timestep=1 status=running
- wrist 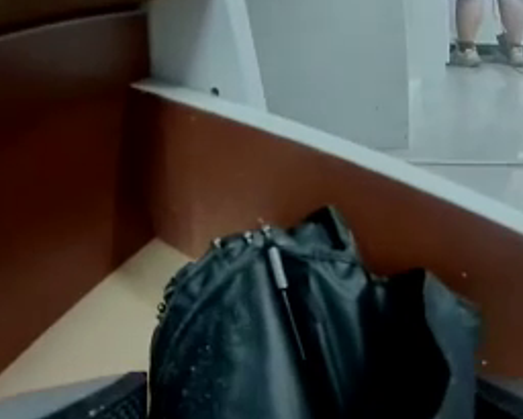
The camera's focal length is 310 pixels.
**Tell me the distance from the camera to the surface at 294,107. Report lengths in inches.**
27.1 inches

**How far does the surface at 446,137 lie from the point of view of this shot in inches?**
25.3 inches

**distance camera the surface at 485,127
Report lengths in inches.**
26.1 inches

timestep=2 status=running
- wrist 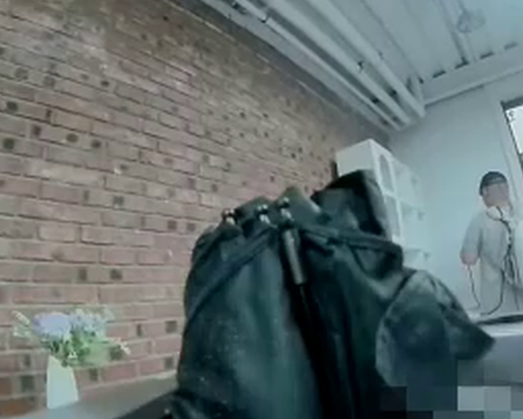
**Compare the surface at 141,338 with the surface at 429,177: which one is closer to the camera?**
The surface at 141,338

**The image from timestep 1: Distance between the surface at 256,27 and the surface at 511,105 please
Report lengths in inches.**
32.9 inches

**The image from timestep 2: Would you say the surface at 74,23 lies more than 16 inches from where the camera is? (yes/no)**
Yes

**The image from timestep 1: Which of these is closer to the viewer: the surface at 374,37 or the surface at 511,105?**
The surface at 374,37

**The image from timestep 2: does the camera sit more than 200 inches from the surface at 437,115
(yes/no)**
No

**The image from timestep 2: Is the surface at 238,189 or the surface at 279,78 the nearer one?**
The surface at 238,189

